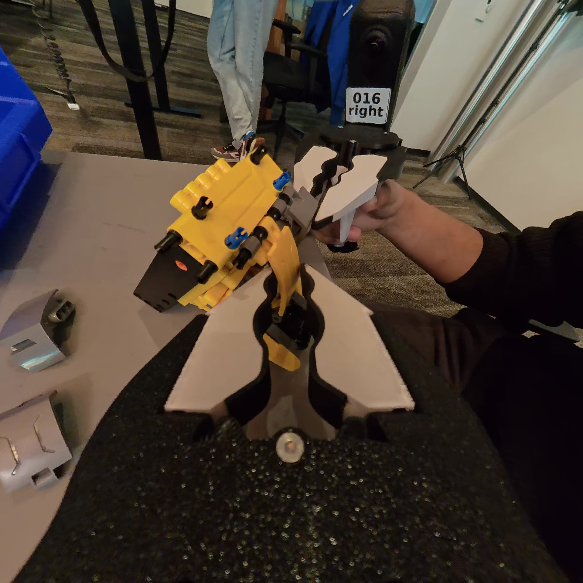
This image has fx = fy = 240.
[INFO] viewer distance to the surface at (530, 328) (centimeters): 36.3
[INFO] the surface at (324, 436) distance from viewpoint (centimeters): 16.2
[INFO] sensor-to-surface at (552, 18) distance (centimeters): 158.9
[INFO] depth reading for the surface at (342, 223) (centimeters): 19.3
